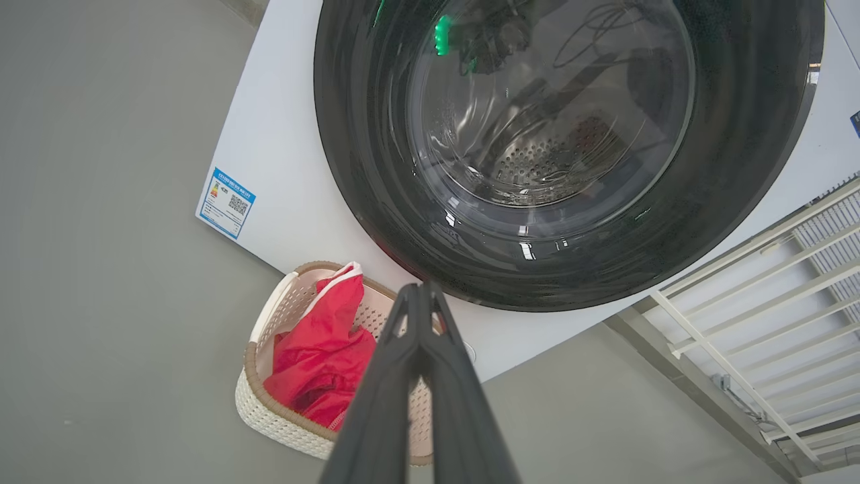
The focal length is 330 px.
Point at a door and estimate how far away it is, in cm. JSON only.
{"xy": [362, 134], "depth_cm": 34.3}
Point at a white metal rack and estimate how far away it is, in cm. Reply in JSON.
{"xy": [793, 269], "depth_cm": 102.5}
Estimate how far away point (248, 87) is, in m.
0.359
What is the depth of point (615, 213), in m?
0.375
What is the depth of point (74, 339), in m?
0.328
